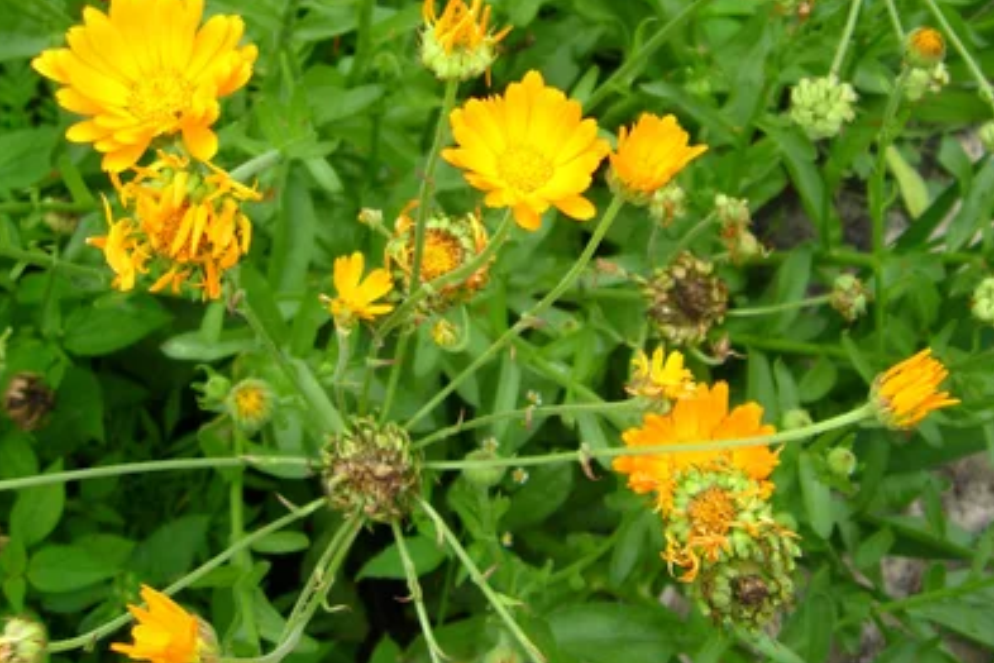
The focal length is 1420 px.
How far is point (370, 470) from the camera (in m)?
0.393
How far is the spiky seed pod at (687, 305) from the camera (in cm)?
49.9
